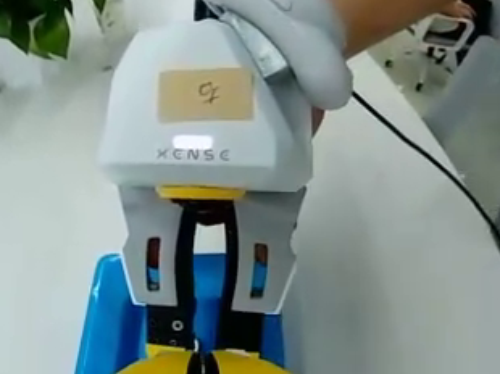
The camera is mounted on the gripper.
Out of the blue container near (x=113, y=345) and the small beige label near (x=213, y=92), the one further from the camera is the blue container.
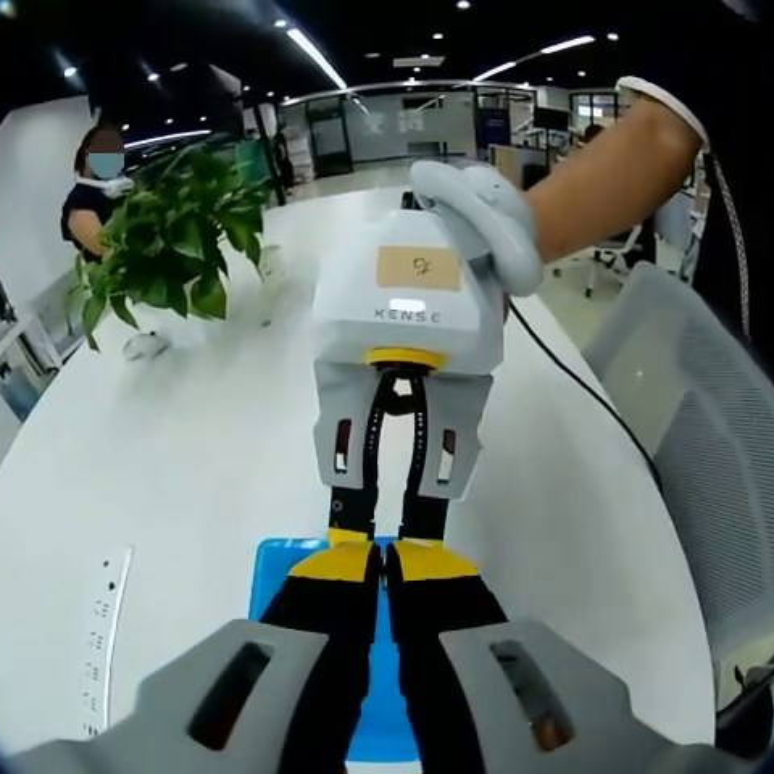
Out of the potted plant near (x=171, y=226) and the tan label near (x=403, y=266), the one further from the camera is the potted plant.
